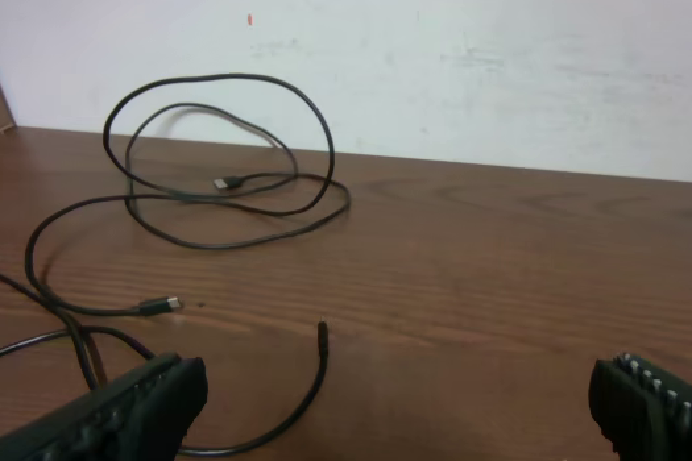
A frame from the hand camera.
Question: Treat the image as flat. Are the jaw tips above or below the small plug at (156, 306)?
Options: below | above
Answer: below

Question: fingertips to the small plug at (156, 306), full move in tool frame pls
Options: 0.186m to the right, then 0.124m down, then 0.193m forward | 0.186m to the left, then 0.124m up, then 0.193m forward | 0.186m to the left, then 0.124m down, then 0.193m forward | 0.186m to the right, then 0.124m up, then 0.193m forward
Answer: 0.186m to the left, then 0.124m down, then 0.193m forward

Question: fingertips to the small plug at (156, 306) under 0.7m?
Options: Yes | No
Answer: Yes

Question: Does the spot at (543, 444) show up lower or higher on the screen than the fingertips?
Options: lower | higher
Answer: lower

